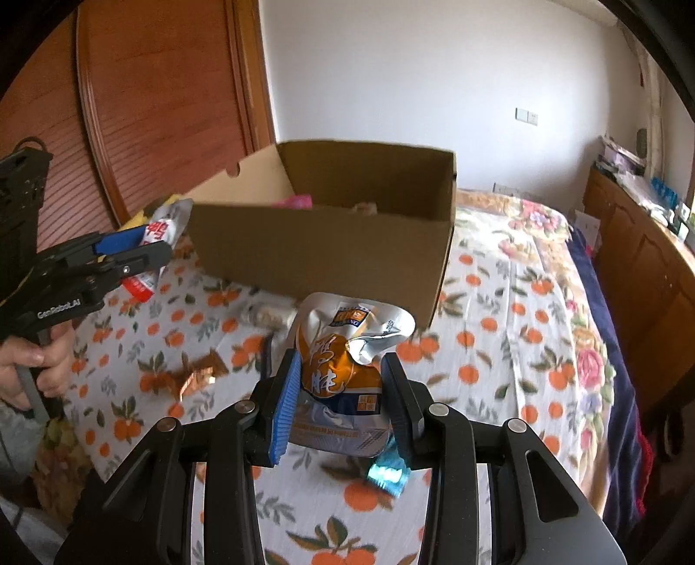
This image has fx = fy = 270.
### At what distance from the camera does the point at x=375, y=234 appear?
0.201m.

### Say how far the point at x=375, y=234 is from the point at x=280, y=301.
0.151m.

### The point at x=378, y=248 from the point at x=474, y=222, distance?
0.881m.

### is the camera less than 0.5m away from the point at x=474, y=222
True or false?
False.

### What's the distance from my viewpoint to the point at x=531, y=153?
1.336m.

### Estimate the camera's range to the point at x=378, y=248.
0.209m.

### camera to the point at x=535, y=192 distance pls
1.499m.

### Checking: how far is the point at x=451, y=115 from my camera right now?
1.433m.

